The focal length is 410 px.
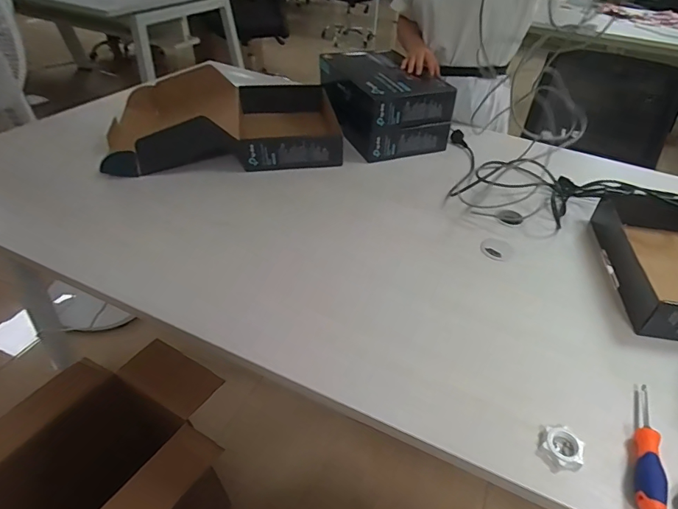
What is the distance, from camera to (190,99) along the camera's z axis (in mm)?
1257

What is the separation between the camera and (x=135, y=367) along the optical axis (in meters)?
0.923

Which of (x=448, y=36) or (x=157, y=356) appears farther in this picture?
(x=448, y=36)

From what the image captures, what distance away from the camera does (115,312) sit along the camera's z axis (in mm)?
1518

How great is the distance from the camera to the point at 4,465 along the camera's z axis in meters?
0.812

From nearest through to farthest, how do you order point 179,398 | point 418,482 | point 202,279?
point 179,398
point 418,482
point 202,279

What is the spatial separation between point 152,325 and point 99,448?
3.023ft

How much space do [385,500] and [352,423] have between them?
0.822 feet

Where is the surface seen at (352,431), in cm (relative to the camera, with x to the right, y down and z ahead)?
(4.7, 57.7, 131.9)

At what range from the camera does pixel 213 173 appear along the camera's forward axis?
1125 millimetres

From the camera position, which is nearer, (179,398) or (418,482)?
(179,398)

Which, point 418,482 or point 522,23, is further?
point 418,482

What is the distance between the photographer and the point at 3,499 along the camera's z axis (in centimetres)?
81.0

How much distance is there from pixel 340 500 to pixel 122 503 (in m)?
0.765

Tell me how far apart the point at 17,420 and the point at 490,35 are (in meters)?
1.414

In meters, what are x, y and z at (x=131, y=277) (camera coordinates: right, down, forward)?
(-0.710, 0.085, 1.523)

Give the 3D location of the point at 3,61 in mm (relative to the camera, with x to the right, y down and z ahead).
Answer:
(-947, -544, 1334)

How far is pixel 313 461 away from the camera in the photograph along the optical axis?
130.8 centimetres

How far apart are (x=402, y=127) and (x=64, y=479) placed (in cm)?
105.2

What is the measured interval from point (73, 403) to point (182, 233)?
0.586 metres

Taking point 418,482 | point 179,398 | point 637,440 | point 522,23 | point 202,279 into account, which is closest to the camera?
point 637,440

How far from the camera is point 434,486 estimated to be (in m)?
1.198

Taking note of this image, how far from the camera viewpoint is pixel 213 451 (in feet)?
2.569
